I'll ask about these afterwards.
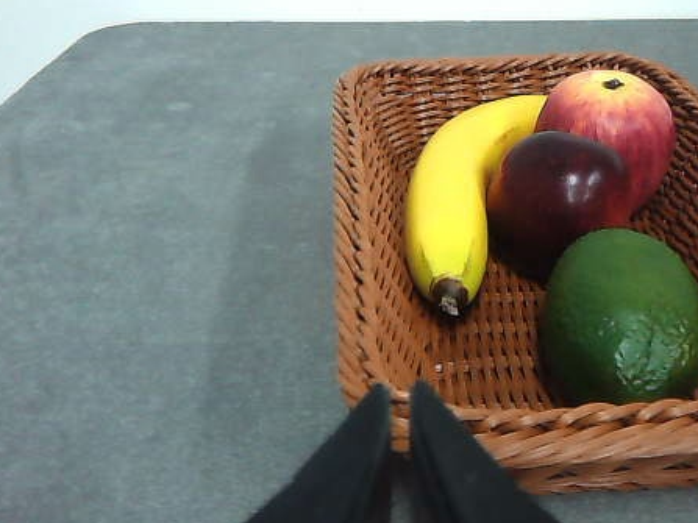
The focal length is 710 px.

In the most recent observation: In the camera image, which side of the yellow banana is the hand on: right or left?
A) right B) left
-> B) left
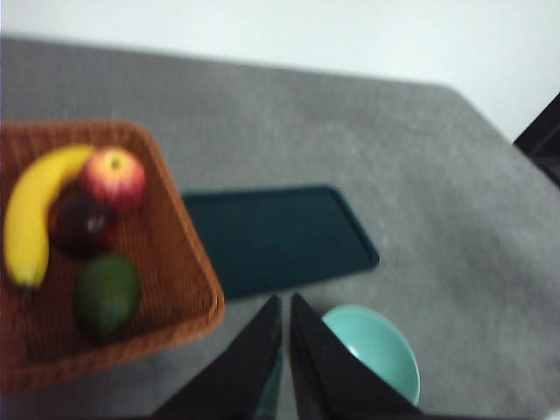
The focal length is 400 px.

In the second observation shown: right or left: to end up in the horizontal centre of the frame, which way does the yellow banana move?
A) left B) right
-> B) right
